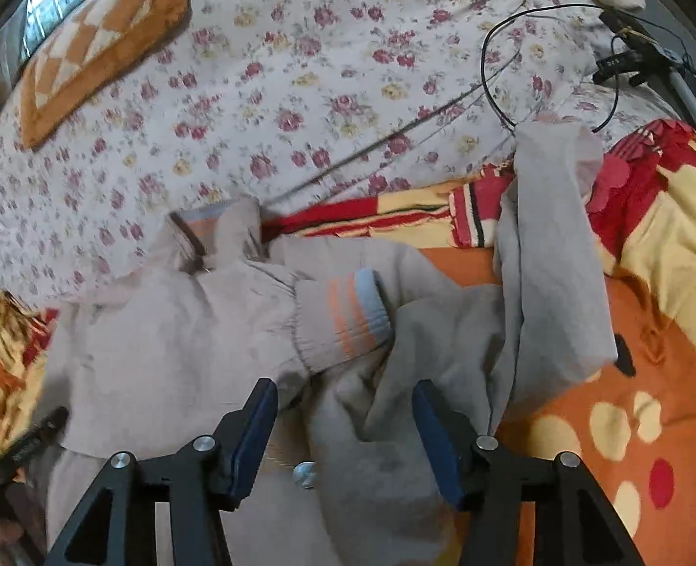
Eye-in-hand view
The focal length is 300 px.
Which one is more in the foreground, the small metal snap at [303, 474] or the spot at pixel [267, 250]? the small metal snap at [303, 474]
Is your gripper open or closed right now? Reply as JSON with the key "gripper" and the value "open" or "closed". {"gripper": "open"}
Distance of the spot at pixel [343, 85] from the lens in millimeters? approximately 285 mm
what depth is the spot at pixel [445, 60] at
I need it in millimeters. approximately 270 mm
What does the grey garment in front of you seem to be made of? Soft fabric
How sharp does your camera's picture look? Somewhat soft and smeary
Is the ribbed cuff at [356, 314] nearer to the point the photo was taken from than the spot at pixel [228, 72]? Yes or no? yes
